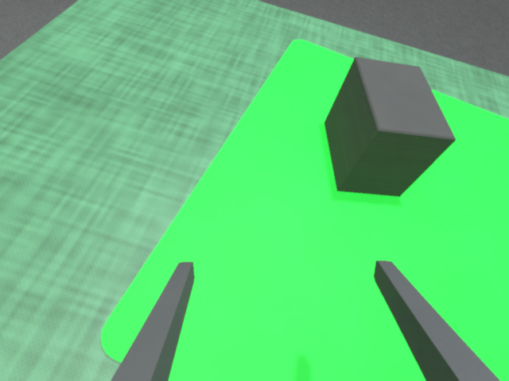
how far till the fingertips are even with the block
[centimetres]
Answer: About 8.1 centimetres
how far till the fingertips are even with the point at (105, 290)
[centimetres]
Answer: About 3.9 centimetres
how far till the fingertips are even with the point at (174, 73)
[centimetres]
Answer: About 19.5 centimetres
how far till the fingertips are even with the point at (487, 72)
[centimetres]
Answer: About 29.6 centimetres
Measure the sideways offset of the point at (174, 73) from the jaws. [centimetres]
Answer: Left: 8.0 centimetres
